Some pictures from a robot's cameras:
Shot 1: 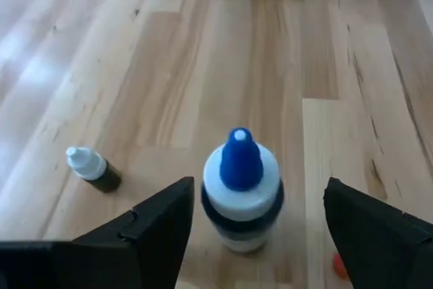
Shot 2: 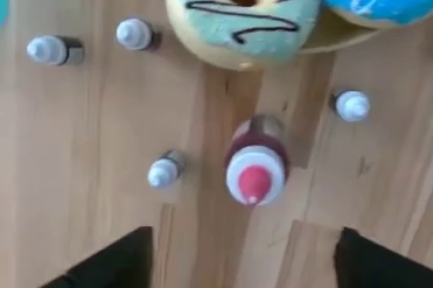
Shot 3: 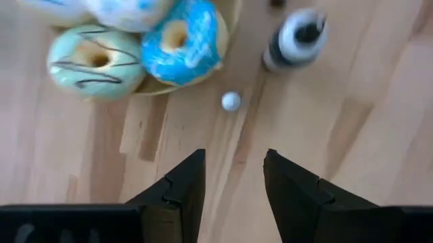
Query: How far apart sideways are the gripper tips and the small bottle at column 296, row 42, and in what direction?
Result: right: 3.8 centimeters
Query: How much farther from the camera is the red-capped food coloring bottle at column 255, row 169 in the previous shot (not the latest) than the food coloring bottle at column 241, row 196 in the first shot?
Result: 8.3 centimeters
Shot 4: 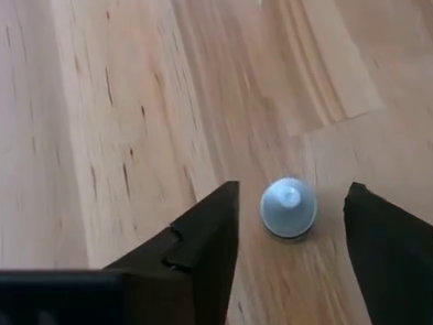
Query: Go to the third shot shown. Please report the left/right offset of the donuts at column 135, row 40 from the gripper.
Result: left: 9.1 centimeters
